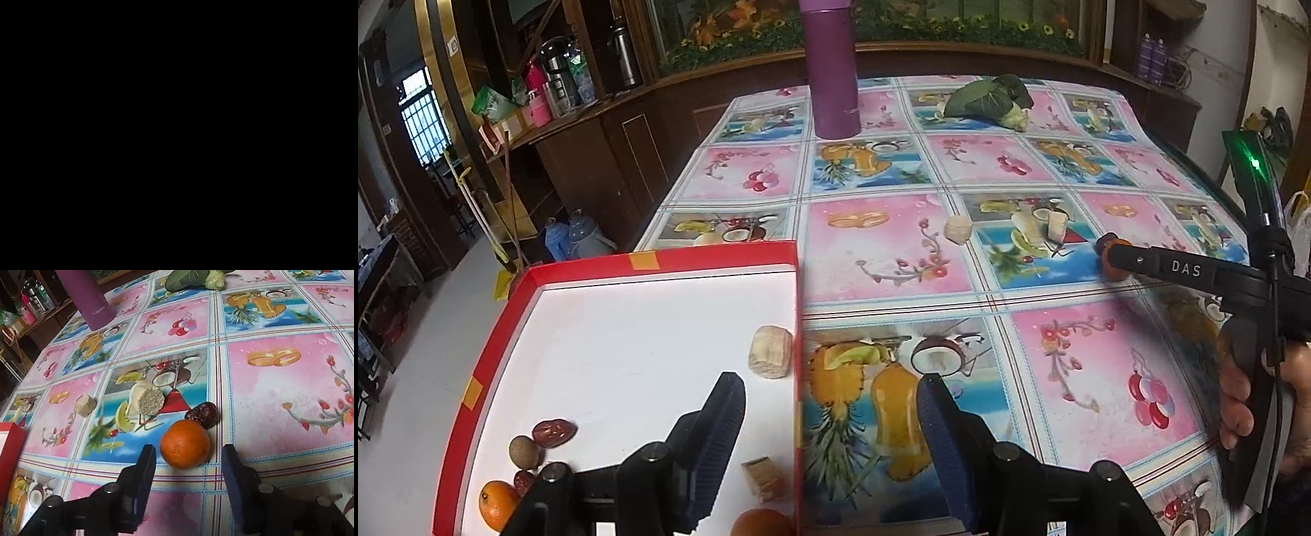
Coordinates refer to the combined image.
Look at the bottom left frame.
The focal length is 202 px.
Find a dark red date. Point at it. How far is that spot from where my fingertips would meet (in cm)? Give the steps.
Where the fingertips would meet: at (188, 455), depth ~ 12.9 cm
Dark red date: at (203, 414), depth ~ 14.2 cm
Forward = object depth - fingertip depth = 14.2 - 12.9 = 1.3 cm
Right of the fingertips ~ 1.0 cm
Down from the fingertips ~ -2.6 cm
Total distance = sqrt(forward**2 + right**2 + down**2) = sqrt(1.3**2 + 1.0**2 + (-2.6)**2) = 3.1 cm
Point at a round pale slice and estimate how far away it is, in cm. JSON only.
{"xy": [151, 401], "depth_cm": 16.9}
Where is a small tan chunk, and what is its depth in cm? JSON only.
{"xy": [86, 406], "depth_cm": 20.2}
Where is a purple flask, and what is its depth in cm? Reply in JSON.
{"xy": [80, 282], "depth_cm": 29.7}
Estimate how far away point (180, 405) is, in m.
0.17
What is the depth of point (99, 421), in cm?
19.5
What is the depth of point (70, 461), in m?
0.17
